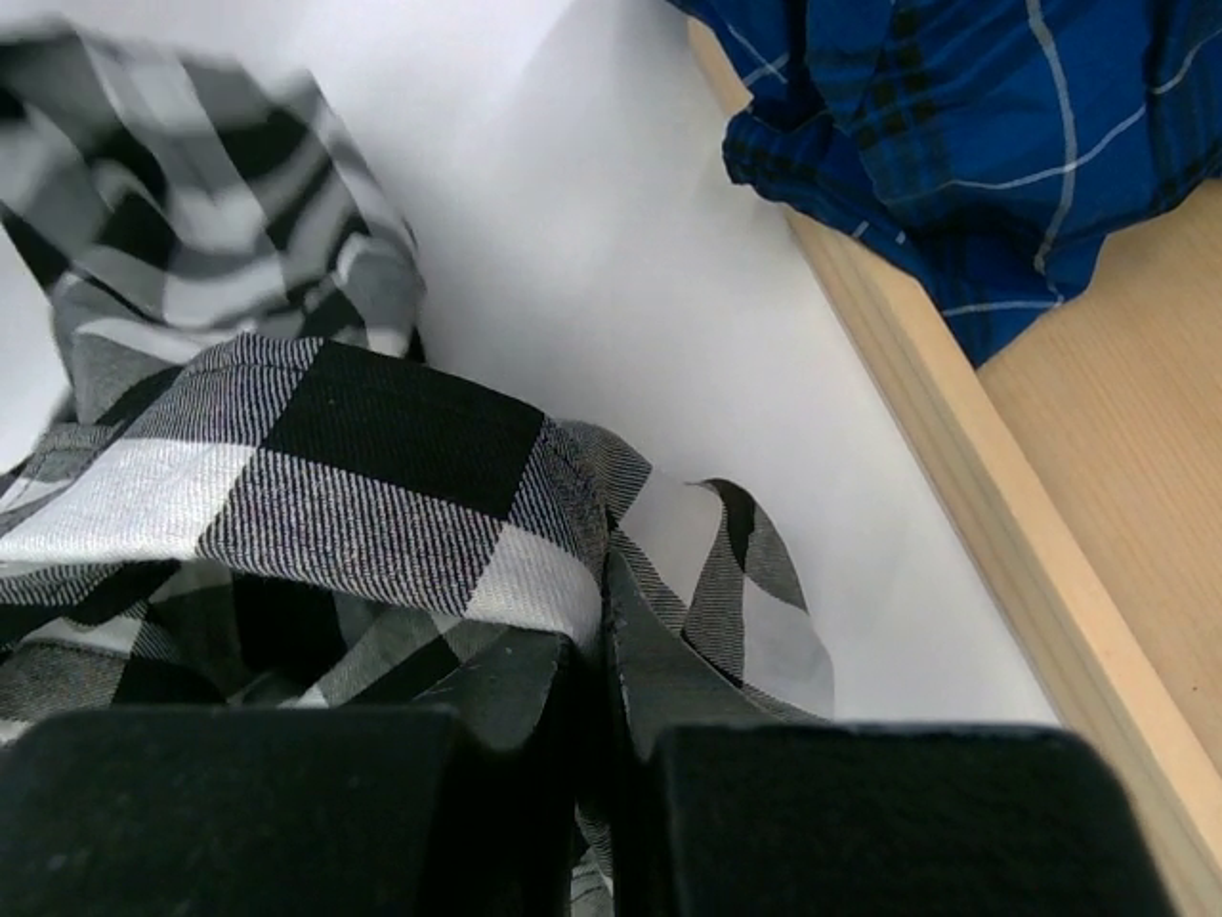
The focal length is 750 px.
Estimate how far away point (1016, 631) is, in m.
0.305
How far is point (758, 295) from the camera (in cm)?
37.5
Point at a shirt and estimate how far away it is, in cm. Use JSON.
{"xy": [974, 138], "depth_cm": 24.3}
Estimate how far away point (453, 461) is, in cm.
11.5
